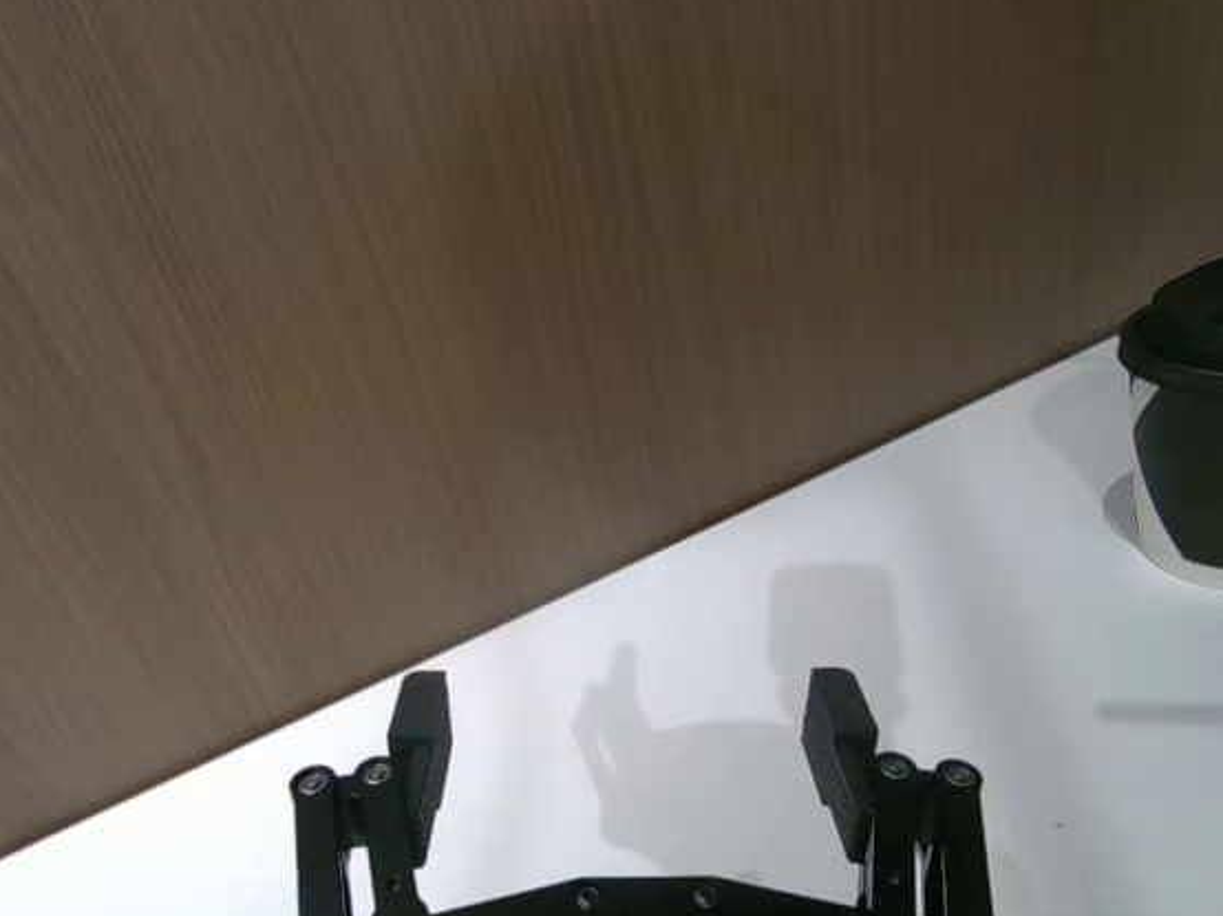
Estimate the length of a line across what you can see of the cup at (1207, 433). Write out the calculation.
Real size ~ 12.1 cm
Opposite edges: (1207, 263), (1207, 583)
Size in pixels = 583 - 263 = 320 px
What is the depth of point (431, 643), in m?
0.392
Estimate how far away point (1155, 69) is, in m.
0.471
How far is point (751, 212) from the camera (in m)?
0.389
